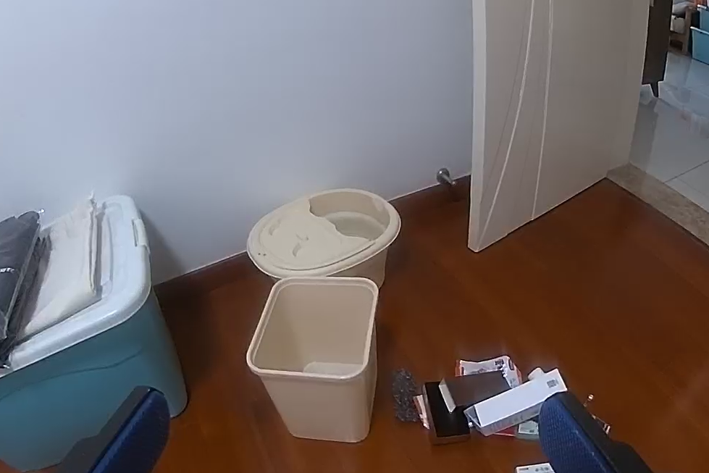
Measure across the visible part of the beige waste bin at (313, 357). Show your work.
True size ≈ 33.0 cm
Opposite edges: (309, 439), (313, 277)
Size in the image = √((313 - 309)² + (439 - 277)²) = 162 px
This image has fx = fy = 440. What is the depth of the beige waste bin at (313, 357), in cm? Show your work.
Depth = focal length × true size / size in the image = 440 × 33.0 / 162 = 89.6 cm
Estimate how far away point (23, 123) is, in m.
0.761
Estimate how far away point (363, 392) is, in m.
0.736
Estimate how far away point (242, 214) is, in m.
1.178
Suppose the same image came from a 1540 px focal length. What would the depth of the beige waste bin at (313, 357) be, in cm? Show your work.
Depth = focal length × true size / size in the image = 1540 × 33.0 / 162 = 313.7 cm
